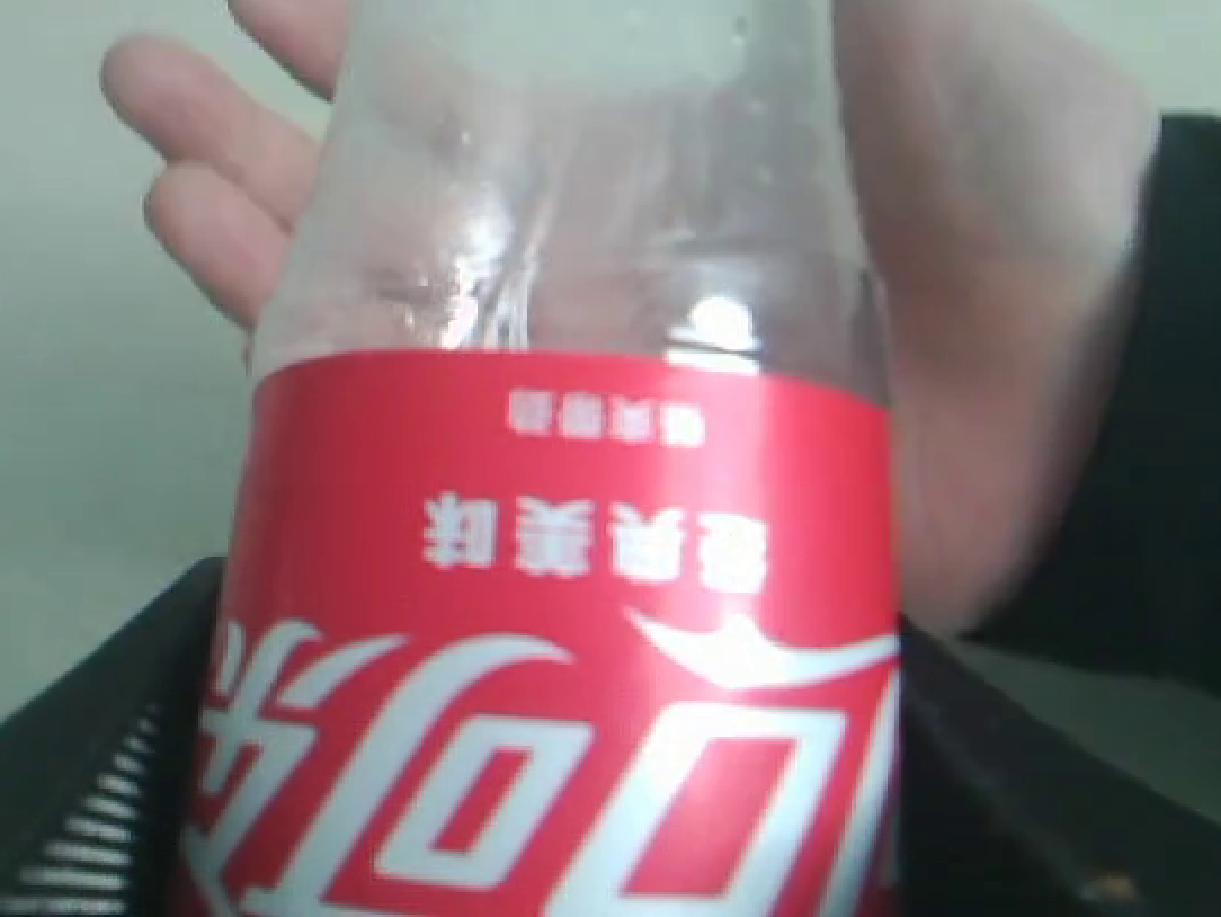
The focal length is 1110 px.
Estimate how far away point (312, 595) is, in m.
0.080
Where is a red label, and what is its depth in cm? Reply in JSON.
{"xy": [553, 659], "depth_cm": 7.3}
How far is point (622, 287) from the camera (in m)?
0.086
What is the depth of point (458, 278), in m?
0.087
